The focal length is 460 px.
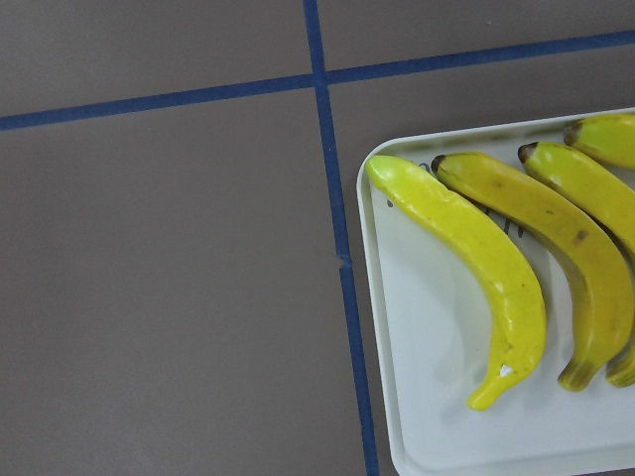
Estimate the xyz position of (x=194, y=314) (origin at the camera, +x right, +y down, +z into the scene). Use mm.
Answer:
(-93, 56, 350)

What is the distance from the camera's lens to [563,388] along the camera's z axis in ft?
1.147

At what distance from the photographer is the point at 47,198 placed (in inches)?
13.59

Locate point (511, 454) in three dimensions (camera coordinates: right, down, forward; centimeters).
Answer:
(14.8, 16.4, 35.2)

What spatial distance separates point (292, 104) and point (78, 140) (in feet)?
0.527

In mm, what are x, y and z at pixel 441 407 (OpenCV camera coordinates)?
(93, 126, 350)

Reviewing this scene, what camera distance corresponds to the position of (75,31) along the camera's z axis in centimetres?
33.7

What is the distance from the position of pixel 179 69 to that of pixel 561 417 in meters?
0.388

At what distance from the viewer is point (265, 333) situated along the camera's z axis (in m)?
0.351

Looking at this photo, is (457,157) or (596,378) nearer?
(457,157)

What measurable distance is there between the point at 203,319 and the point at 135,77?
187 mm

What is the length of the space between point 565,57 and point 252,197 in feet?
0.825

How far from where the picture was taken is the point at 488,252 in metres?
0.311

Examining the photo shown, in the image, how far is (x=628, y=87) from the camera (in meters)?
0.338

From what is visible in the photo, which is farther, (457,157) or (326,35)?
(326,35)

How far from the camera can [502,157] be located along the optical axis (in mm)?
339

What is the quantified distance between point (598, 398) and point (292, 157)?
29.6 cm

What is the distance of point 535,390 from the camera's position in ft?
1.148

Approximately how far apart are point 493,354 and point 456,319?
0.115ft

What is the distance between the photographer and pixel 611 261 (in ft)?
1.020

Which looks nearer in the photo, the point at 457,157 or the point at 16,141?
the point at 457,157
